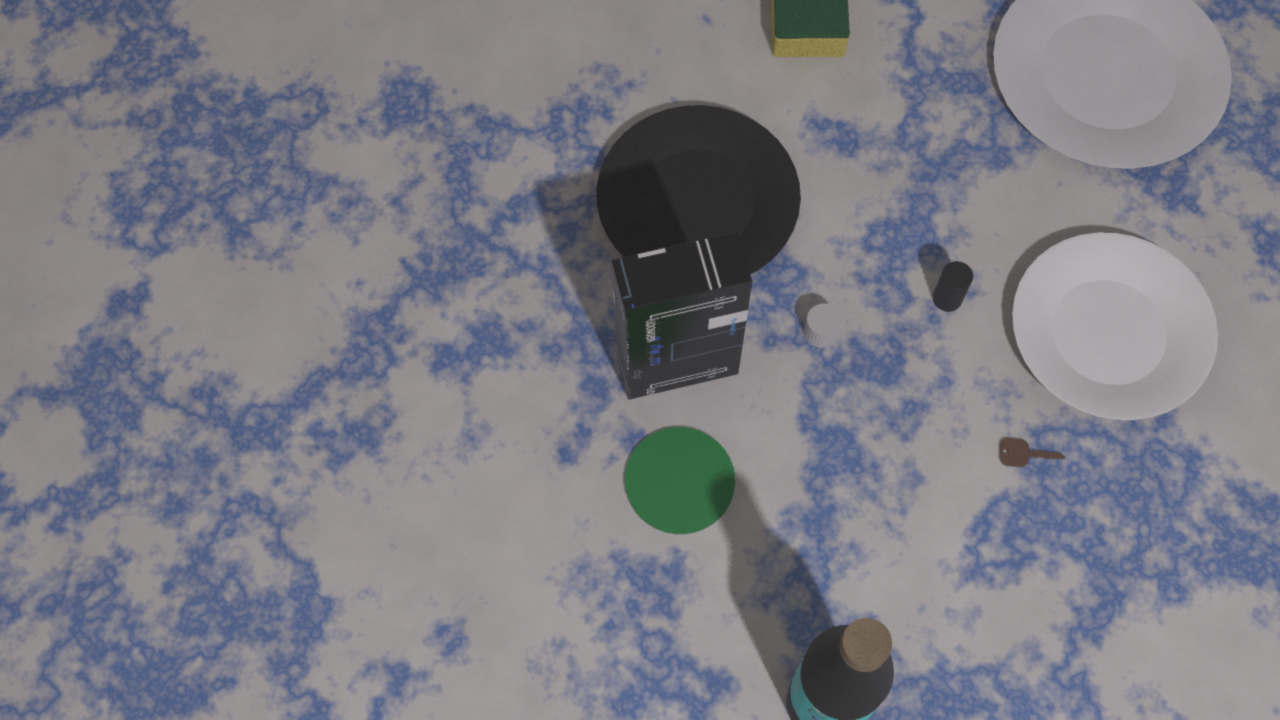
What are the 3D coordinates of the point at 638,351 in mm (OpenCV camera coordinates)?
(-1, -6, 1130)

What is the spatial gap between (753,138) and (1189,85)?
385 mm

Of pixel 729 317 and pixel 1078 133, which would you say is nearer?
pixel 729 317

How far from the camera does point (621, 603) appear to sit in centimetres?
116.2

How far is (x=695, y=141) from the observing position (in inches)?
51.26

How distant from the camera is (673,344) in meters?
1.135

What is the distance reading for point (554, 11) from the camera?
1.360 m

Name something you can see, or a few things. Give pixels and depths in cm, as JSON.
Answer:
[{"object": "box", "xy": [681, 314], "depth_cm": 108.5}]

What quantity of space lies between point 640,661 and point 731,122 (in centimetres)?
46.6

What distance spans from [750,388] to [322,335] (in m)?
0.354

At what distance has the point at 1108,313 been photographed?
48.97 inches

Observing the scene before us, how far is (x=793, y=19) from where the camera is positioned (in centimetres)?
131.4

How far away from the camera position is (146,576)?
3.844ft

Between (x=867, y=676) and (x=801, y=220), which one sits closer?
(x=867, y=676)

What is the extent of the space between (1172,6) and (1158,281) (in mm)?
271

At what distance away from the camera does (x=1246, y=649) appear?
1146 mm

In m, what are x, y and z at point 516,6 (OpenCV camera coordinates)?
(-0.111, -0.318, 1.362)

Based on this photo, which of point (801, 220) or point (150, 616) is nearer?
point (150, 616)
